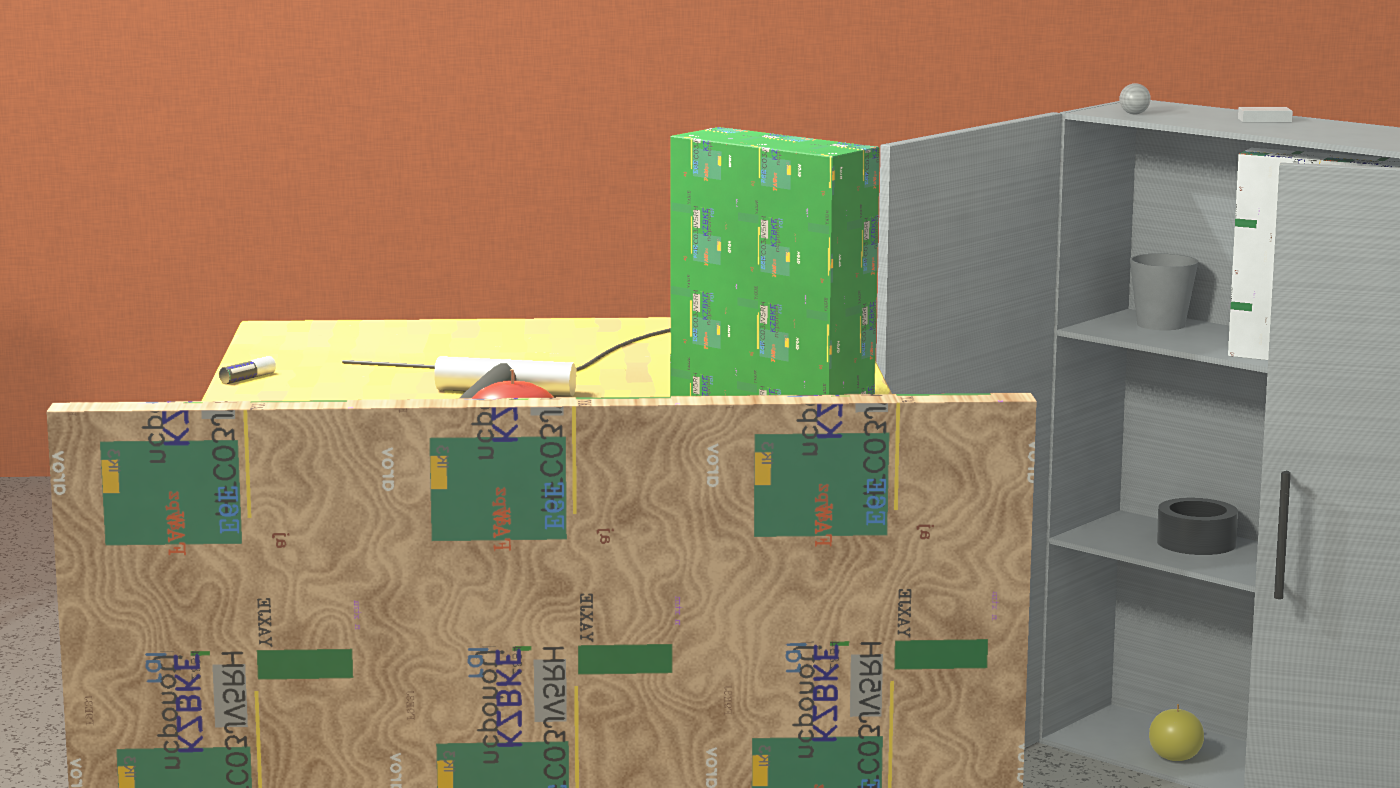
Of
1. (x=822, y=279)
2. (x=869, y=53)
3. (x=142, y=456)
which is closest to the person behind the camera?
(x=142, y=456)

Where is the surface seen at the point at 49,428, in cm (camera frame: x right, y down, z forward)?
(-37.1, 2.0, 153.5)

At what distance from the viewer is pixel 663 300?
16.302 feet

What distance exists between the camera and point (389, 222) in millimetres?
4897

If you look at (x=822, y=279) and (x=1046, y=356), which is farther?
(x=1046, y=356)

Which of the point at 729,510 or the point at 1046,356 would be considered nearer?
the point at 729,510

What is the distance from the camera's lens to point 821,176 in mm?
1994

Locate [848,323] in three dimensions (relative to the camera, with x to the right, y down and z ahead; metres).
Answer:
(0.112, -0.053, 2.034)

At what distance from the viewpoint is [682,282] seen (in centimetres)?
209.9

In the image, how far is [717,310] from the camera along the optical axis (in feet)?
6.83

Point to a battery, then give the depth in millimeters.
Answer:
(247,370), 2178 millimeters

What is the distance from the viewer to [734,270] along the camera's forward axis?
2064 millimetres

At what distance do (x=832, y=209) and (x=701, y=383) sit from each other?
19.6 centimetres

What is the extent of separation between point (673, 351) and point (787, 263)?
0.14m

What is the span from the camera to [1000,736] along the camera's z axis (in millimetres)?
1613

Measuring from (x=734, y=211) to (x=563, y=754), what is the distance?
584 mm

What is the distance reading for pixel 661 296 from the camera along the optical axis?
4.97m

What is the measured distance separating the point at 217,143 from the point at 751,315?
9.675 ft
